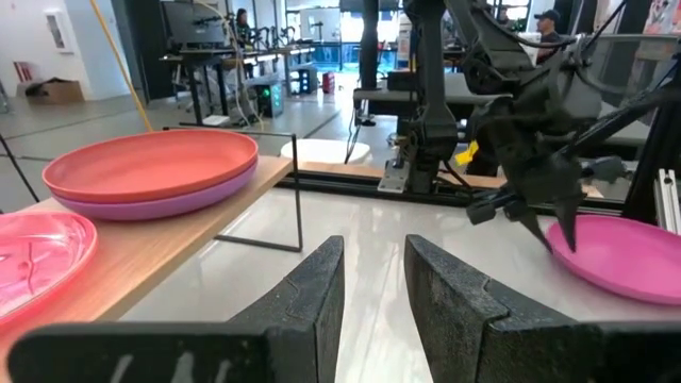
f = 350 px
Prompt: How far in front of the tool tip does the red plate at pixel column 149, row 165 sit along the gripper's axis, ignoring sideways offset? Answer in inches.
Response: 12 in

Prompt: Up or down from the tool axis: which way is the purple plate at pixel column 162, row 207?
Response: Down

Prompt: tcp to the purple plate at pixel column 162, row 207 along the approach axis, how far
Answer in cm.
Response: 17 cm

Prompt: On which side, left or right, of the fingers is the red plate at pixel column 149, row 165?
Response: Left

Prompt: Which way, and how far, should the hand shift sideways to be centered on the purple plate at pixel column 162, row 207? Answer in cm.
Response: 16 cm left

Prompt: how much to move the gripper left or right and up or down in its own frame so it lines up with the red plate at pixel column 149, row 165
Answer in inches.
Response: 10 in left; 2 in down

